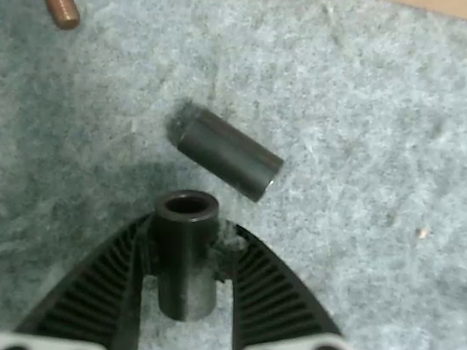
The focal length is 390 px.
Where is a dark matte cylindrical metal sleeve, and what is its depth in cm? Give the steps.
Pixel: (220, 148)
Edges: (188, 126), (271, 182)
Size in pixels = sqrt((271 - 188)^2 + (182 - 126)^2) = 100 px
Actual size: about 3.3 cm
Depth = focal length * actual size / size in pixels = 390 * 3.3 / 100 = 12.9 cm
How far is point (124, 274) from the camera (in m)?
0.10
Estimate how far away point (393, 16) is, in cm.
15.8
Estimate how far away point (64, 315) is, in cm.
8.1
